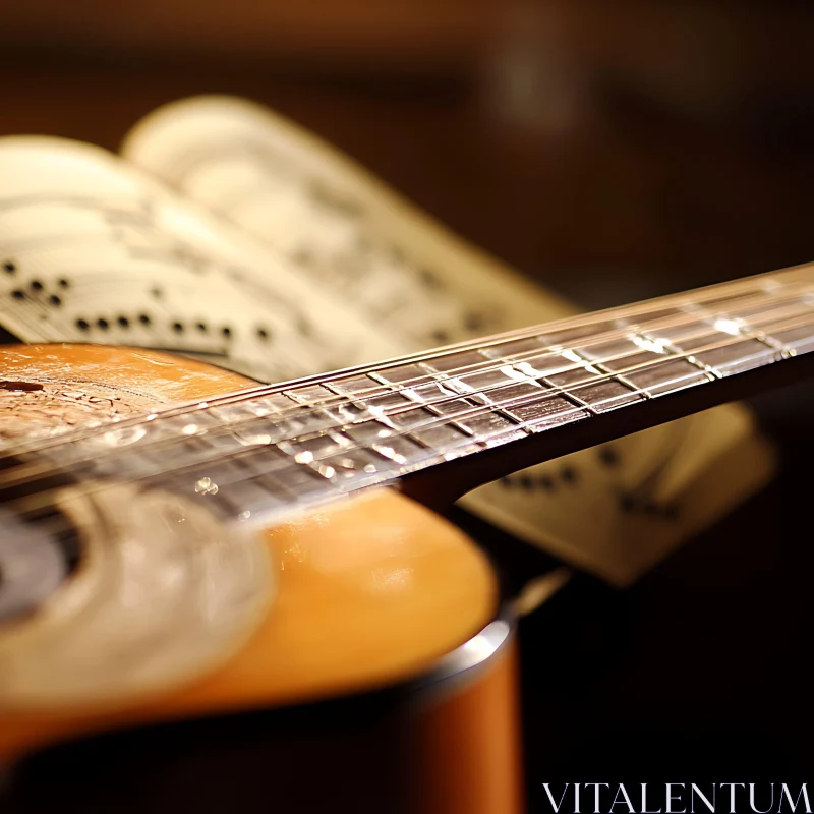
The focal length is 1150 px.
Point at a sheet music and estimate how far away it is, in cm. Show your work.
Position in the image: (438, 310)
Edge pixels: (168, 107), (697, 529)
Size in pixels = sqrt((697 - 168)^2 + (529 - 107)^2) = 677 px
Physical size: about 29.0 cm
Depth = focal length * physical size / size in pixels = 1150 * 29.0 / 677 = 49.3 cm
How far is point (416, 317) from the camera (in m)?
0.476
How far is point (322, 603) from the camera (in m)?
0.281
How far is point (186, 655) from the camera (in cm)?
26.6
